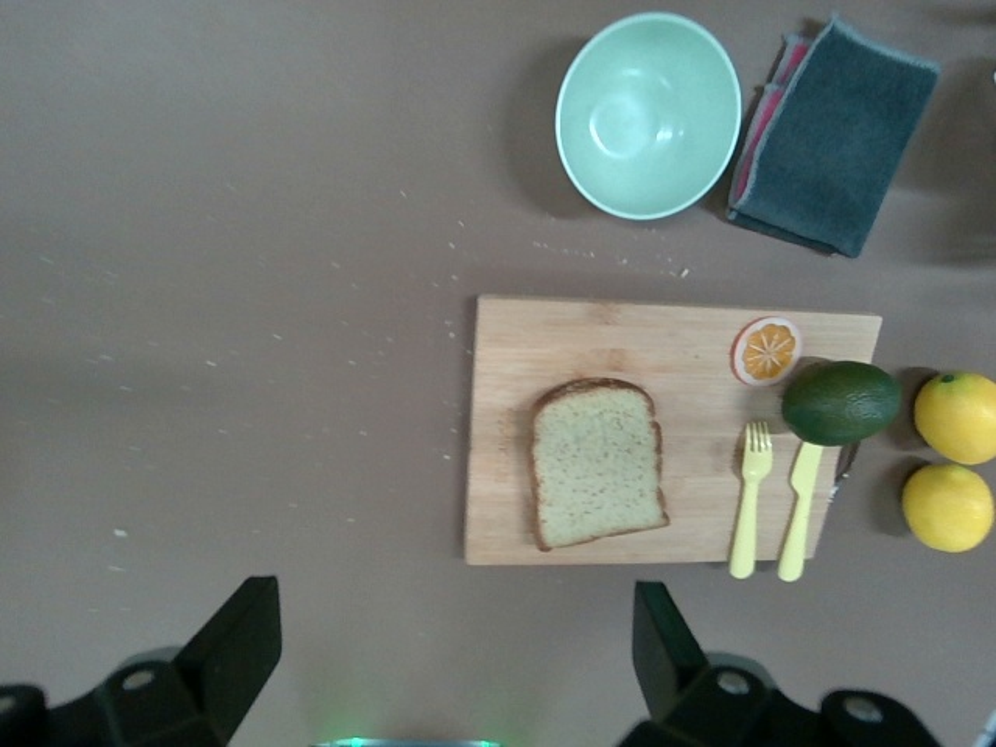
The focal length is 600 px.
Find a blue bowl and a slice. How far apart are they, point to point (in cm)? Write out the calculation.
Blue bowl: at (648, 101), depth ≈ 40.8 cm
Slice: at (596, 431), depth ≈ 47.7 cm
Difference in the image plane ≈ 23.2 cm
Depth difference = 47.7 - 40.8 = 6.9 cm
Straight-line distance = sqrt(difference in the image plane^2 + depth difference^2) = sqrt(23.2^2 + 6.9^2) = 24.2 cm
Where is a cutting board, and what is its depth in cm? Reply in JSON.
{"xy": [534, 343], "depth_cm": 46.2}
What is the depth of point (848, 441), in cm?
45.7
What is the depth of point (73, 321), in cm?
43.3
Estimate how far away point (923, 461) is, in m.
0.552
